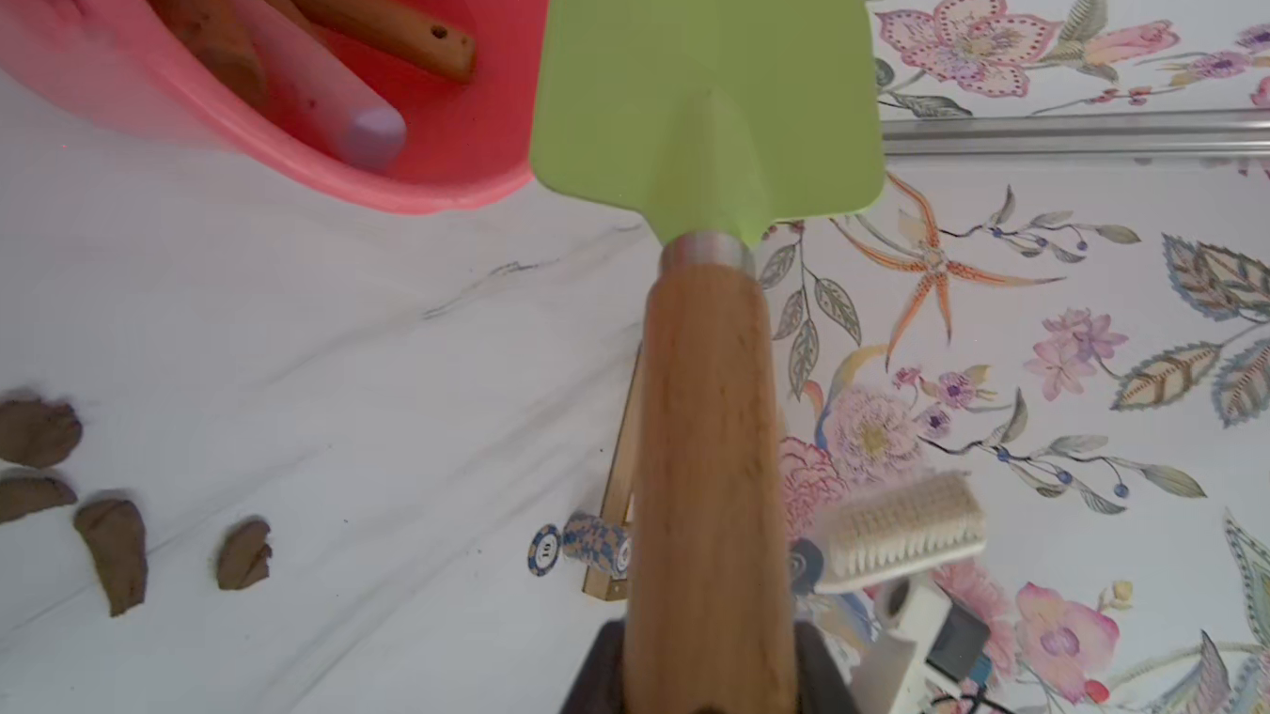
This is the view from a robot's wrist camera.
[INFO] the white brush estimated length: 8.0 centimeters
